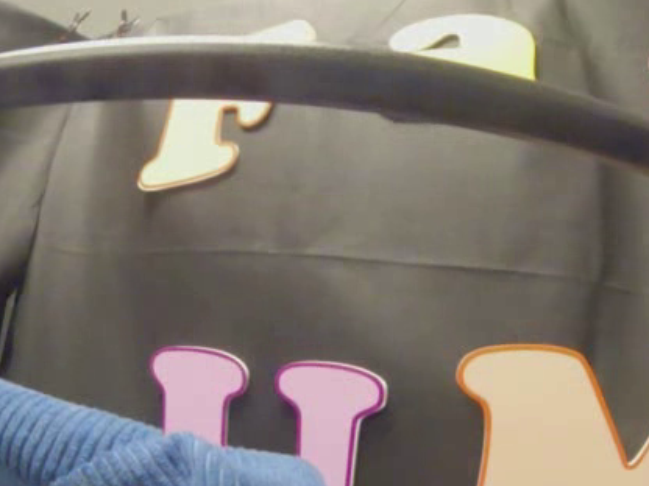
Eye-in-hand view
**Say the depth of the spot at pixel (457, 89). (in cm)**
Its depth is about 11.0 centimeters.

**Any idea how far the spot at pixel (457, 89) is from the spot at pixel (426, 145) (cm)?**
Around 51.6 centimeters, point to point.

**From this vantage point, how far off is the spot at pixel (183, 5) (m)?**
Looks like 1.033 meters.

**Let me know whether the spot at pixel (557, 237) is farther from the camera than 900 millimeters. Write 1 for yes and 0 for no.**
0

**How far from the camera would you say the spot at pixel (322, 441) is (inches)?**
19.3 inches or so.

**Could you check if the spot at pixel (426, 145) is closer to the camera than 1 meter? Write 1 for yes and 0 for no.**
1

